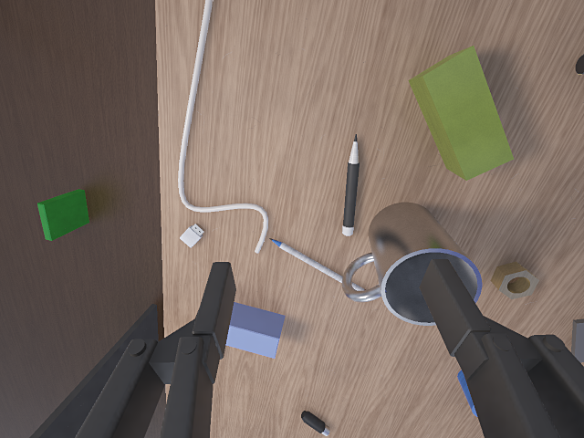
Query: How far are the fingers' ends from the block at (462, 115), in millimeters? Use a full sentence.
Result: Distance from the claw tips to the block at (462, 115) is estimated at 177 millimeters.
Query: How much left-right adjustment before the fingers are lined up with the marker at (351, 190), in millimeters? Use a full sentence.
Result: The lateral offset of the marker at (351, 190) from the gripper fingertips is 45 millimeters right.
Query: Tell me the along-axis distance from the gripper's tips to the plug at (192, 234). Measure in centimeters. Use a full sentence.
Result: Along where the gripper points, the separation between its tips and the plug at (192, 234) is 17.3 centimeters.
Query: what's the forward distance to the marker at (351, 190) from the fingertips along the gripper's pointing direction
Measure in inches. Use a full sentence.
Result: Looking down the gripper's axis, the fingertips are behind the marker at (351, 190) by 6.3 inches.
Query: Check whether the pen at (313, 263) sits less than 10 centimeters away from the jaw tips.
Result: No.
